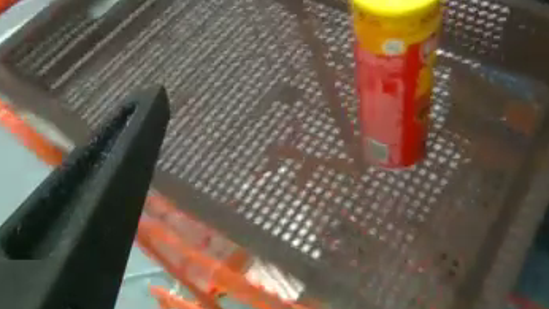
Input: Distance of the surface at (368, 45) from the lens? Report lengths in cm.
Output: 38.7 centimetres
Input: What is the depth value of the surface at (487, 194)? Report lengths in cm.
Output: 48.3 centimetres
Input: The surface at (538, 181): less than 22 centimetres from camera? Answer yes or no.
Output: no
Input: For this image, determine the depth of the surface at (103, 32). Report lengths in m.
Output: 0.675 metres
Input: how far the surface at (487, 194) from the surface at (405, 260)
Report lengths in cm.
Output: 10.6 centimetres
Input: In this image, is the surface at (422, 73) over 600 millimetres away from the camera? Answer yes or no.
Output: no
